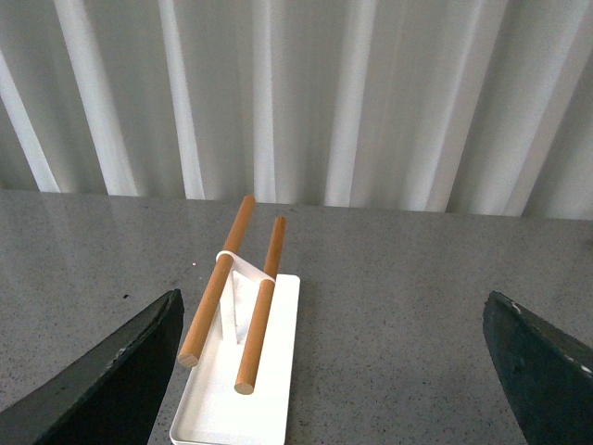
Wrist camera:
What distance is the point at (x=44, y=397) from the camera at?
6.2 cm
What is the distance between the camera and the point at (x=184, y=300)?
49.4 cm
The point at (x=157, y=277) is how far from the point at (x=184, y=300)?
6.8 cm
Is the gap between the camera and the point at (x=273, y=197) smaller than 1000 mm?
yes
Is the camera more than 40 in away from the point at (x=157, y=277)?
no
